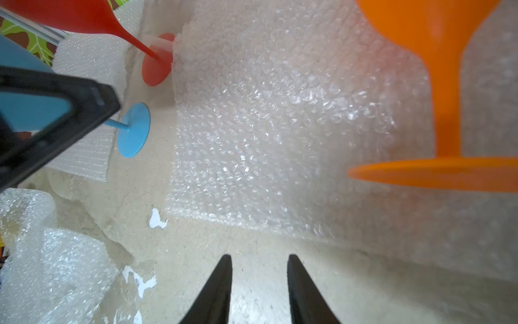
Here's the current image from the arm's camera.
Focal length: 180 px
The up/down move of the end effector in its own frame that lines it up with the bubble wrap tube @ (x=58, y=272) is 15.9cm down.
The lateral correction needed for the bubble wrap tube @ (x=58, y=272) is to the left.
From the lens, the bubble wrap tube @ (x=58, y=272) is about 25.7cm away.
